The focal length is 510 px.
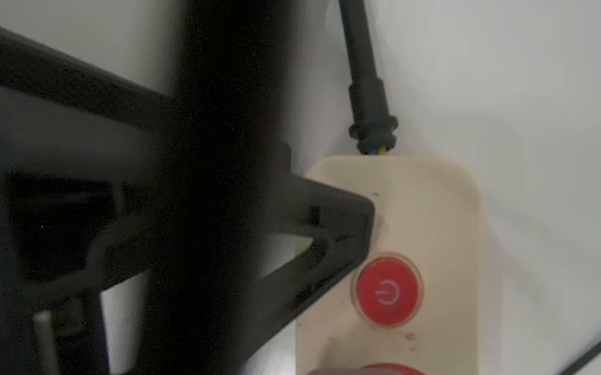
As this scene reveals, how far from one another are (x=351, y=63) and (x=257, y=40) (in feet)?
0.099

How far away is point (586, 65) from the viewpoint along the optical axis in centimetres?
13.8

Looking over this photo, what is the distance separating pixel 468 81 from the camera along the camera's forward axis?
0.142 m

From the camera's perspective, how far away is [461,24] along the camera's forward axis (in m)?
0.143

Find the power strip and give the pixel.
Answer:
[447,219]

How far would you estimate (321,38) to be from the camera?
5.81 inches

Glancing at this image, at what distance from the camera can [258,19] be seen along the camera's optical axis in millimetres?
150

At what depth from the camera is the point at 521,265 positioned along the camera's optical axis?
0.140 meters

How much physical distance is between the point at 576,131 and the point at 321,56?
75mm

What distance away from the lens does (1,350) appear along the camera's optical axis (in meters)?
0.065

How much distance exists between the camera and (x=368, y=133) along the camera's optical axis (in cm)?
13.4

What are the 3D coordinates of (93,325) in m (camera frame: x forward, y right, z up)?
(0.077, -0.030, -0.019)

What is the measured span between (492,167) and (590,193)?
0.029 metres

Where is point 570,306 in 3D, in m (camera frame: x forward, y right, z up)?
(0.138, 0.078, -0.032)

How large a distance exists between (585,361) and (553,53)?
0.082 m
